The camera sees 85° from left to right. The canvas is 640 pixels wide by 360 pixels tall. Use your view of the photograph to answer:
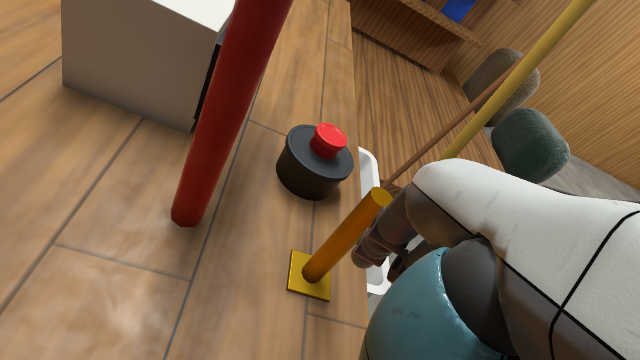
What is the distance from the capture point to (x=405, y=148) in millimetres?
2068

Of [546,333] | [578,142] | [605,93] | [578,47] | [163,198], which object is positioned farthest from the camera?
[578,142]

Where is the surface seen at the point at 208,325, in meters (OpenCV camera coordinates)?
(-0.108, 0.140, 0.335)

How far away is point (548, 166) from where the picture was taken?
2723 millimetres

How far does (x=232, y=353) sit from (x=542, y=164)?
9.931 ft

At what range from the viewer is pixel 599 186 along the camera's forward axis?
4.077 metres

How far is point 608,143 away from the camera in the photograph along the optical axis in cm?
431.2

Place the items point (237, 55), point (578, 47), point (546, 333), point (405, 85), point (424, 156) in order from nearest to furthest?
1. point (546, 333)
2. point (237, 55)
3. point (424, 156)
4. point (405, 85)
5. point (578, 47)

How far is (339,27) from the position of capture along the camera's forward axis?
1.080 metres

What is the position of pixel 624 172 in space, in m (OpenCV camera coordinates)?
(4.050, -0.100, 4.618)

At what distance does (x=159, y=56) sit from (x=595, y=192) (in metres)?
4.740

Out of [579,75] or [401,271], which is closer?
[401,271]

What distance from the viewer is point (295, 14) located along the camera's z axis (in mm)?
979

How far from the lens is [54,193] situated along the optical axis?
34.9 centimetres

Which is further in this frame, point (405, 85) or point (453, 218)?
point (405, 85)

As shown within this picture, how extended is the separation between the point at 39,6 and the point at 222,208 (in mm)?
426

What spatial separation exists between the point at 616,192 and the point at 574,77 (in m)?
1.615

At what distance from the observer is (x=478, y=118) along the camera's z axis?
0.722m

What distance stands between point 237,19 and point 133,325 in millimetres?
271

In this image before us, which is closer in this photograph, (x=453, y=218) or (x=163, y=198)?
(x=453, y=218)

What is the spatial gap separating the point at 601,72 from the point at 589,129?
76.8 cm

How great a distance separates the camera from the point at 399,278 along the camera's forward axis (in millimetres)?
105

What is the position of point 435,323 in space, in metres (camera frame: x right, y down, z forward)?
(0.029, 0.036, 0.088)
